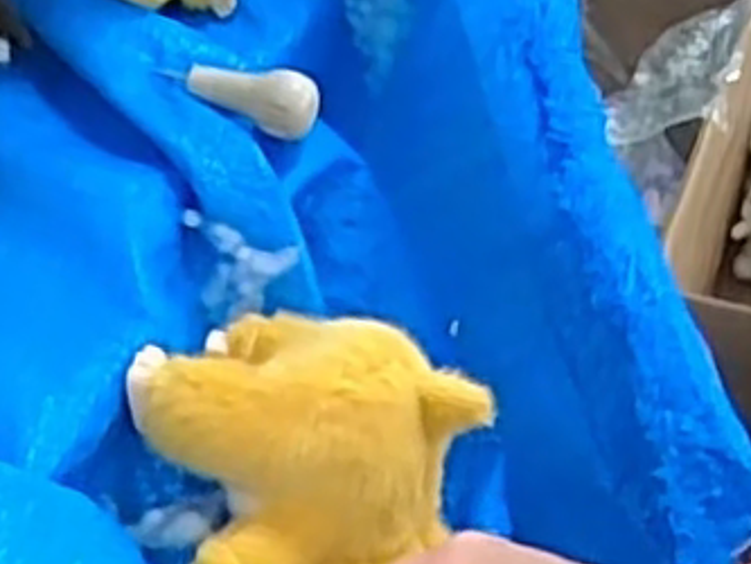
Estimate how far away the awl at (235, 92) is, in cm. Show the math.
Edges: (164, 71), (298, 140)
Actual size ≈ 5.3 cm
Size in the image = √((298 - 164)² + (140 - 71)²) = 151 px
Focal length ≈ 1380 px
Distance = focal length · actual size / size in the image = 1380 · 5.3 / 151 = 48.4 cm
